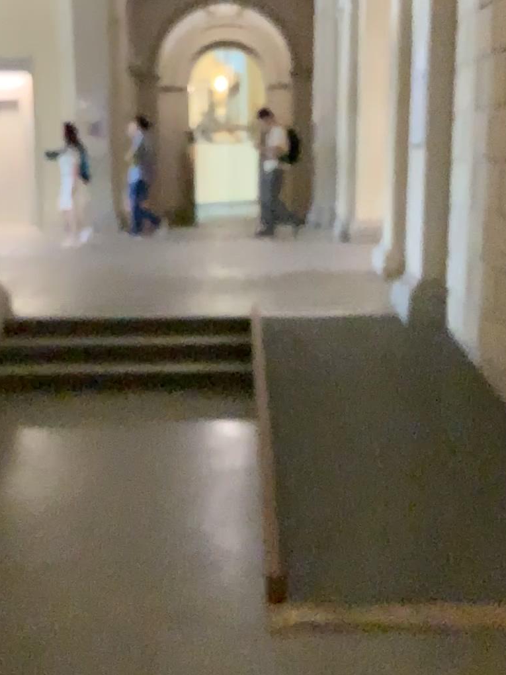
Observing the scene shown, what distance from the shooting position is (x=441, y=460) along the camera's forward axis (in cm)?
491

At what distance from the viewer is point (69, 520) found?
177 inches

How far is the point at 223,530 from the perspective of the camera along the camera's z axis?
439cm

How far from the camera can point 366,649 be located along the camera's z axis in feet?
10.9

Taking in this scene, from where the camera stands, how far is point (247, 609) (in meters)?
3.64
